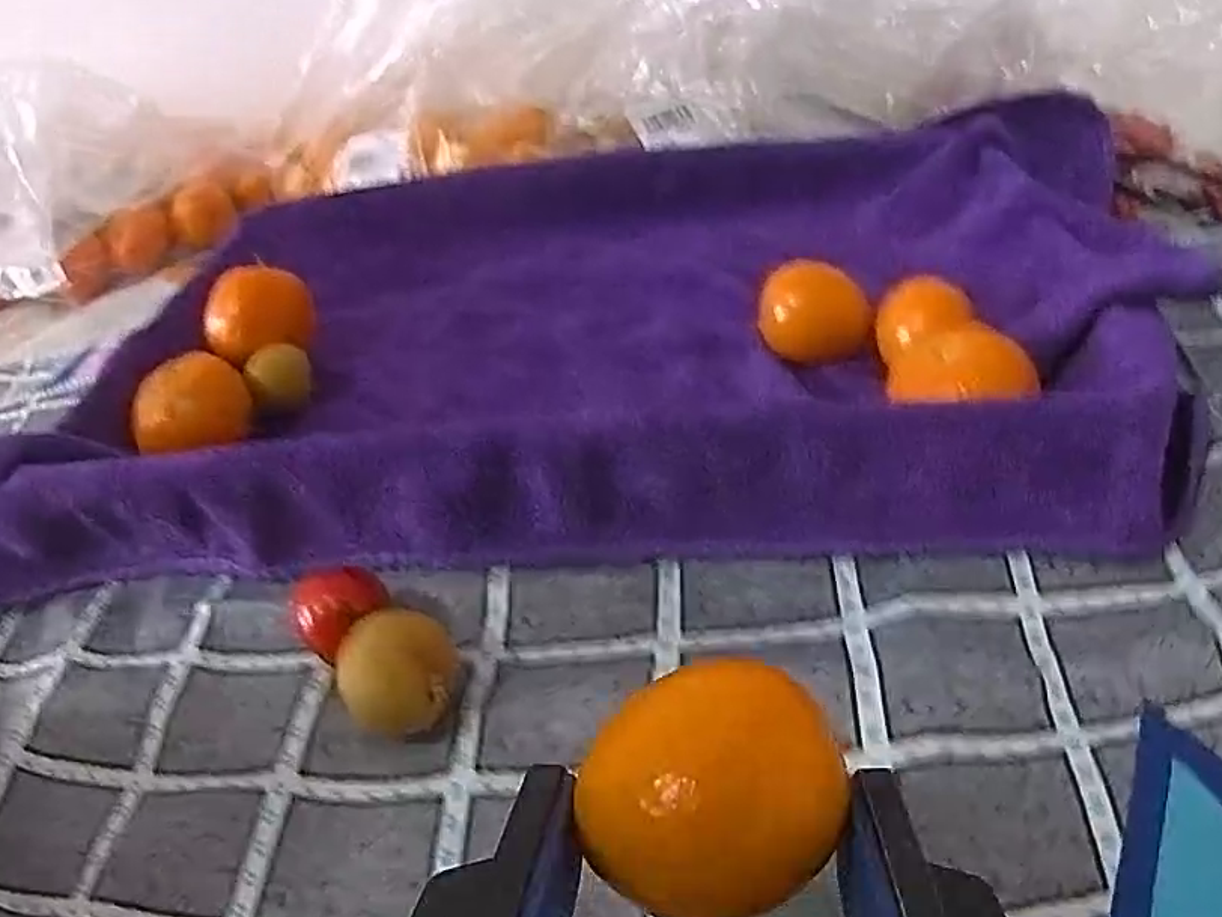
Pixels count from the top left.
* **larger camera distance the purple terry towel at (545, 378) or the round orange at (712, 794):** purple terry towel
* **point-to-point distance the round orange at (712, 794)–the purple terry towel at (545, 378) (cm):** 21.0
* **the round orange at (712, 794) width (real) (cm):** 3.3
